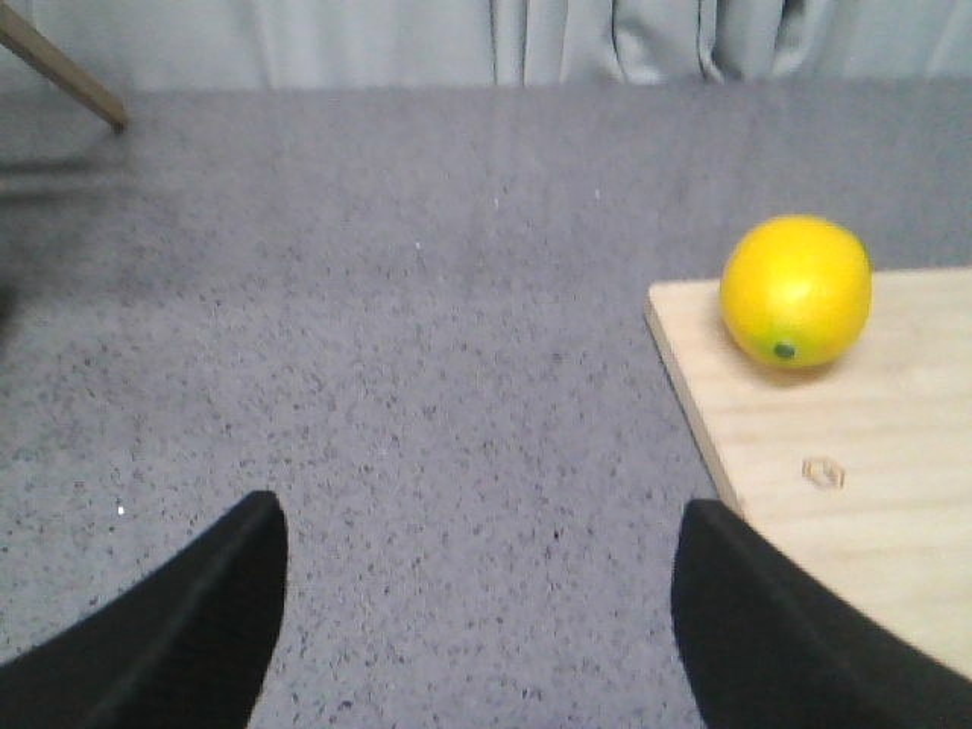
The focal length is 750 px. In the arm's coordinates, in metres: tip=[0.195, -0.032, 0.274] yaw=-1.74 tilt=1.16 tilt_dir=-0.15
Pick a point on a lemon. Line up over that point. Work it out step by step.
Lemon: at (795, 292)
Spot straight below the gripper: below the image
Gap right in the image ≈ 0.136 m
Gap up in the image ≈ 0.193 m
Image right, in the arm's axes = (cos(yaw), sin(yaw)) = (cos(-1.74), sin(-1.74)) = (-0.168, -0.986)
Image up, in the arm's axes = (-sin(yaw), cos(yaw)) = (0.986, -0.168)
Move = gap right × image right + gap up × image up = 0.136 × (-0.168, -0.986) + 0.193 × (0.986, -0.168) = (0.167, -0.167) m
New position = tip + move = (0.195, -0.032) + (0.167, -0.167) = (0.362, -0.199) m
Length of the move = √(0.167² + (-0.167)²) = 0.236 m
Lined up already (within 0.02 m)? 0.236 ≥ 0.02, so no
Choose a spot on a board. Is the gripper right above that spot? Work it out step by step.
Board: at (842, 459)
Spot straight below the gripper: below the image
Gap right in the image ≈ 0.153 m
Gap up in the image ≈ 0.137 m
Image right, in the arm's axes = (cos(yaw), sin(yaw)) = (cos(-1.74), sin(-1.74)) = (-0.168, -0.986)
Image up, in the arm's axes = (-sin(yaw), cos(yaw)) = (0.986, -0.168)
Move = gap right × image right + gap up × image up = 0.153 × (-0.168, -0.986) + 0.137 × (0.986, -0.168) = (0.109, -0.174) m
New position = tip + move = (0.195, -0.032) + (0.109, -0.174) = (0.304, -0.206) m
Length of the move = √(0.109² + (-0.174)²) = 0.205 m
Lined up (within 0.02 m)? 0.205 ≥ 0.02, so no
